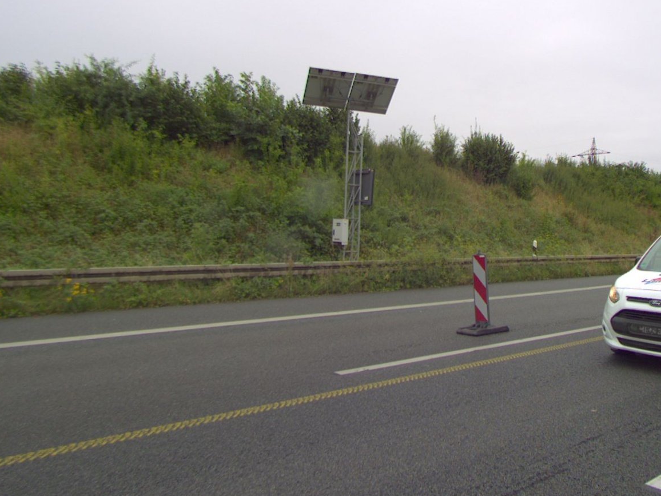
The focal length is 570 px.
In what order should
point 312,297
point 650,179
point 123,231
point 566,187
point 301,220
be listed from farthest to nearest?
point 650,179, point 566,187, point 301,220, point 123,231, point 312,297

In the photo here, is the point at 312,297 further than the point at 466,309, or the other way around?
the point at 312,297

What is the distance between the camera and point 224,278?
13352 millimetres

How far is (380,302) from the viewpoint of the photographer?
12.2m

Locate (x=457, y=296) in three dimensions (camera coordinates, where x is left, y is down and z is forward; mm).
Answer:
(-3070, 1129, 13433)

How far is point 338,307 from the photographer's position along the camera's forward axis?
11.5 m

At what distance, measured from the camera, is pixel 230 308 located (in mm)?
11458

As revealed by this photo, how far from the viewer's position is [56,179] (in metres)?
17.7

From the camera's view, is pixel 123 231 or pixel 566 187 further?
pixel 566 187

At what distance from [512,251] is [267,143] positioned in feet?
36.0

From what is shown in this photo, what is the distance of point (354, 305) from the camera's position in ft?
38.9

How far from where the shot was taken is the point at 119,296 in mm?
11793

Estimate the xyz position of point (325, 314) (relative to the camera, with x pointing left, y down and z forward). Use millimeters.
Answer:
(69, 1165, 10442)

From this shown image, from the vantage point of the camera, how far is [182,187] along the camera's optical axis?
60.5 ft

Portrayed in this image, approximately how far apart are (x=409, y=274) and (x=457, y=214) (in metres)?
11.0

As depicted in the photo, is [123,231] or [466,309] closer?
[466,309]

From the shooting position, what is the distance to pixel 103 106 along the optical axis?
69.9 ft

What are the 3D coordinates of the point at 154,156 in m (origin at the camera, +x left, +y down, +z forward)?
(6.11, -3.12, 20.85)

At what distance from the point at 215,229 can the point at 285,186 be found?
439 centimetres

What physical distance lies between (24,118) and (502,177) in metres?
24.8

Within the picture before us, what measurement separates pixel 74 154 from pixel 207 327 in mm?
12229

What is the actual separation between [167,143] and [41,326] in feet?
41.4

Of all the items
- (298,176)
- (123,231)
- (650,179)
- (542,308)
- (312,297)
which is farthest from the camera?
(650,179)
